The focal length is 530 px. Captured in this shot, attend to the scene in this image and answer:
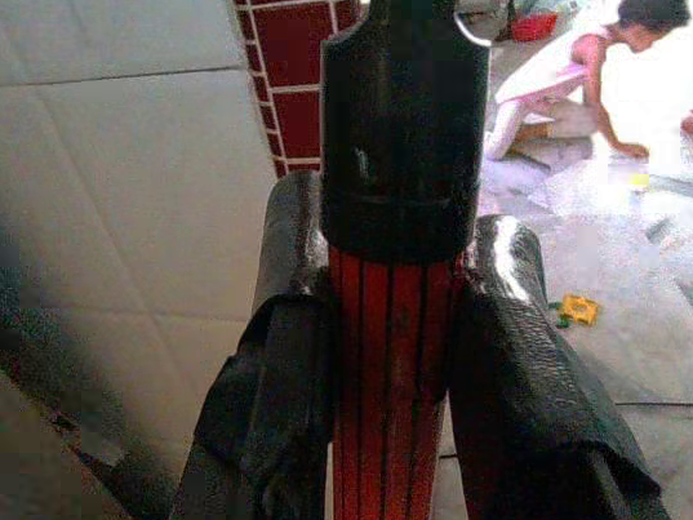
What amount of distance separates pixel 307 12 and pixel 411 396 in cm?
26.7

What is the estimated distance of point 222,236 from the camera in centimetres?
43.0

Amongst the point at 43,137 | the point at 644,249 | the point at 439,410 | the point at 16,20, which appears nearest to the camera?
the point at 439,410

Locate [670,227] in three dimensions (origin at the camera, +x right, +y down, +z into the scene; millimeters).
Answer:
(786, -78, 1251)

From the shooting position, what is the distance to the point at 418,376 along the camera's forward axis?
0.08 meters

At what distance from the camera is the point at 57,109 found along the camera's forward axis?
394 mm

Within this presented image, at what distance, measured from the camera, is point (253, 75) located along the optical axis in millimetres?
325

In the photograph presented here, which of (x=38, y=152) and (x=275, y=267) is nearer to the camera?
(x=275, y=267)

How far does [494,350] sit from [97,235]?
475mm

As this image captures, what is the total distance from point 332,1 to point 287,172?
0.382ft

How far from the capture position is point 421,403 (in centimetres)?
8.5

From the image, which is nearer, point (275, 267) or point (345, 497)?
point (275, 267)

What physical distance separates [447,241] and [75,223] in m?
0.48

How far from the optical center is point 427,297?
0.07 m

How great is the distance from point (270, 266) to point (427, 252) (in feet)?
0.09

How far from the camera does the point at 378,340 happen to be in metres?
0.08

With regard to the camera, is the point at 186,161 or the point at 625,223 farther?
the point at 625,223

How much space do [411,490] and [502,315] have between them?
0.05 meters

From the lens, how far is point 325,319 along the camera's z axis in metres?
0.07

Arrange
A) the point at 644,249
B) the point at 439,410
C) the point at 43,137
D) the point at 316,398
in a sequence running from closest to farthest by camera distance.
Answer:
the point at 316,398 < the point at 439,410 < the point at 43,137 < the point at 644,249

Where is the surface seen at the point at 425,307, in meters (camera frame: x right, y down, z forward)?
(0.011, 0.007, 0.073)

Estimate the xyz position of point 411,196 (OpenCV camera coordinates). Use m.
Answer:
(0.008, -0.008, 0.064)

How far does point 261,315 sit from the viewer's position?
7.7 centimetres
